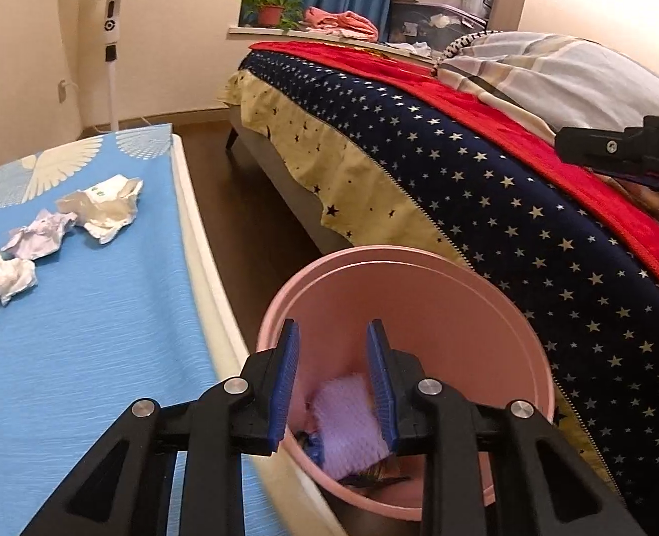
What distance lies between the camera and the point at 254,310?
2.194 ft

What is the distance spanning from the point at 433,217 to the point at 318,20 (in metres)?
1.631

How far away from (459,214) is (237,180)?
90.8 centimetres

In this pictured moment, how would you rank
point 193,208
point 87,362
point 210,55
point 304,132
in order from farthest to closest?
point 210,55, point 304,132, point 193,208, point 87,362

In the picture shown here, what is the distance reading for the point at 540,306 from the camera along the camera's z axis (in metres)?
0.240

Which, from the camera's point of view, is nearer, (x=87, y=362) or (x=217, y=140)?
(x=87, y=362)

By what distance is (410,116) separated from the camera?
1.086 ft

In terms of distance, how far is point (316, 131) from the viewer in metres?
0.494

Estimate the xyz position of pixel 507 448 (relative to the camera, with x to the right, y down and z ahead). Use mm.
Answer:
(44, 46, 58)

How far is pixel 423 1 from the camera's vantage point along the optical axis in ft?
5.085

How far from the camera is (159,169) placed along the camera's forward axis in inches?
12.92

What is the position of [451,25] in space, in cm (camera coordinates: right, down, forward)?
(84.7, -165.7, 153.0)

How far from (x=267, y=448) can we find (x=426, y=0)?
259.4 cm

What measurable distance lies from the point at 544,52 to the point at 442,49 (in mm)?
1884

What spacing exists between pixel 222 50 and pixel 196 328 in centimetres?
147.8

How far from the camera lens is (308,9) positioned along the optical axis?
153.2 cm

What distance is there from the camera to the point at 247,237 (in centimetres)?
84.1

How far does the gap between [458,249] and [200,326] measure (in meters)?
0.259

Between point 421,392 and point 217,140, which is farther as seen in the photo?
point 217,140

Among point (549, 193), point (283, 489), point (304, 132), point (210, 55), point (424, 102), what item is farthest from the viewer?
point (210, 55)

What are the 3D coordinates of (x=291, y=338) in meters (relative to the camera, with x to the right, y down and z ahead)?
(-0.014, 0.025, 0.107)

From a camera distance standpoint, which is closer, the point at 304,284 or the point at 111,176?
the point at 304,284

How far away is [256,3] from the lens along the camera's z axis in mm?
1156
